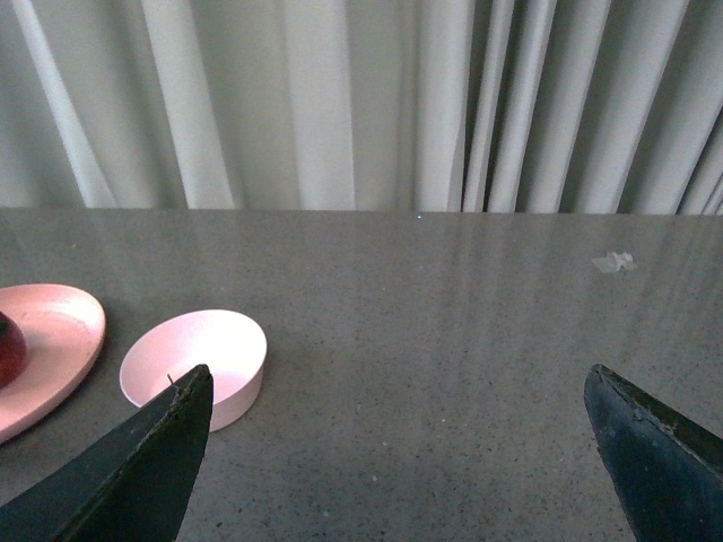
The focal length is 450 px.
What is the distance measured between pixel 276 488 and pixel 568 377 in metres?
0.272

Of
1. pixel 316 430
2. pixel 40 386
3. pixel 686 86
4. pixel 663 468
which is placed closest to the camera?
pixel 663 468

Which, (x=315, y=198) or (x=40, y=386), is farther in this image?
(x=315, y=198)

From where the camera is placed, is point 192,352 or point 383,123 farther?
point 383,123

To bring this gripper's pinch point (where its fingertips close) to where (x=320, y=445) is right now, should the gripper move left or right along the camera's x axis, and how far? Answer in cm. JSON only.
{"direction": "left", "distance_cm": 4.0}

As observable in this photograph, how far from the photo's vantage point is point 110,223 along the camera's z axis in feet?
2.187

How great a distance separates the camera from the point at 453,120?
0.608m

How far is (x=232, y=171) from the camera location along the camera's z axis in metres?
0.682

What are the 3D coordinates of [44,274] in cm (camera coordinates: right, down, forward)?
(-39.4, -0.2, 55.3)

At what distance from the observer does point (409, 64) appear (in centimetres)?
60.6

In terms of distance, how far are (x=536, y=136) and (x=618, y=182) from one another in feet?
0.465

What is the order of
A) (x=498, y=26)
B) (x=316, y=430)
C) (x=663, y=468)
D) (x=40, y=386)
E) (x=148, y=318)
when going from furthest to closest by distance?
(x=498, y=26), (x=148, y=318), (x=40, y=386), (x=316, y=430), (x=663, y=468)

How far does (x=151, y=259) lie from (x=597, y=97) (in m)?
0.631

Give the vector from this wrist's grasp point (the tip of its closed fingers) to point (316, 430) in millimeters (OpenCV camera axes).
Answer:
(-44, 102, 262)

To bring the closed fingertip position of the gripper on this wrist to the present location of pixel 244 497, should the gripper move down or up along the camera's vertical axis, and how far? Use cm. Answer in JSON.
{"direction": "down", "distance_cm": 13.4}

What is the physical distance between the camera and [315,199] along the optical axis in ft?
2.308

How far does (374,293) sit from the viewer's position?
0.519m

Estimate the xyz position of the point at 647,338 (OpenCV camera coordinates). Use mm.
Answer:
(292, 63, 456)

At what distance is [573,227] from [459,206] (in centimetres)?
16.8

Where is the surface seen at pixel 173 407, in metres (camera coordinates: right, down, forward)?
(-0.035, 0.024, 0.083)

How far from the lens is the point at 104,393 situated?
1.290 feet

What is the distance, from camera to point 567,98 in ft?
1.930

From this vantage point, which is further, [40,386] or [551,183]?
[551,183]

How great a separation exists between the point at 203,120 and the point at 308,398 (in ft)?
1.430

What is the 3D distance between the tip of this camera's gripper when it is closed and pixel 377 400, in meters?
0.299

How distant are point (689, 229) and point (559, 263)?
24.7 centimetres

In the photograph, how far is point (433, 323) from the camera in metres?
0.472
